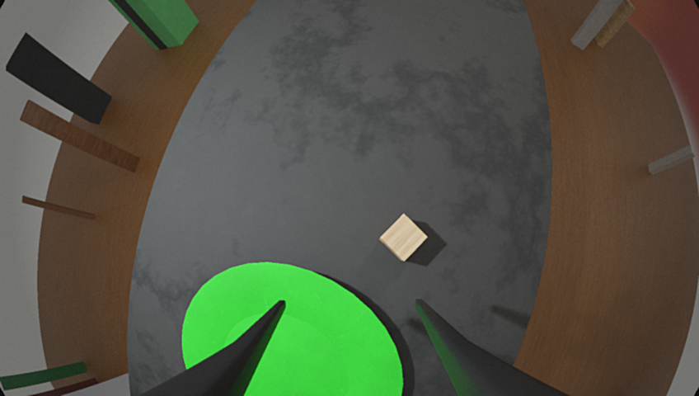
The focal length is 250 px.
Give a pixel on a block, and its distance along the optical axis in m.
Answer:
(403,238), 0.203 m

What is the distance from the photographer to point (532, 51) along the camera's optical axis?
267 millimetres

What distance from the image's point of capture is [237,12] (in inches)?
64.35

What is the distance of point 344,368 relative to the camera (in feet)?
0.670

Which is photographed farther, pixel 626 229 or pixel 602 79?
pixel 602 79

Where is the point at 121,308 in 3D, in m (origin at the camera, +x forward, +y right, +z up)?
(1.164, -1.726, -0.840)

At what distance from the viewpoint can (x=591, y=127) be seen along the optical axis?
3.751ft

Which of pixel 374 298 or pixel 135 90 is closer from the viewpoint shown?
pixel 374 298

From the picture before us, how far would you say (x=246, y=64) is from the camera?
0.297 metres

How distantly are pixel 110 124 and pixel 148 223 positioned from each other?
101.83 inches

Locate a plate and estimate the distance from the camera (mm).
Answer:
(305, 338), 214 mm

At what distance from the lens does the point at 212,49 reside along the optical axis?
1.544 metres

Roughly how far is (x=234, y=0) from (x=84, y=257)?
112.97 inches

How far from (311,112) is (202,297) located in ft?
0.785

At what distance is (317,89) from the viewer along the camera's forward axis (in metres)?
0.275

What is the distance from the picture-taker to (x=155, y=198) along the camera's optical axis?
0.267 metres

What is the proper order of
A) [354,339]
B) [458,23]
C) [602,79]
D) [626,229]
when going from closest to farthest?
[354,339] < [458,23] < [626,229] < [602,79]

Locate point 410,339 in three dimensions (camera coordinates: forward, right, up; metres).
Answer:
(0.209, 0.059, -0.138)

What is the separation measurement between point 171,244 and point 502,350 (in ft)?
1.335
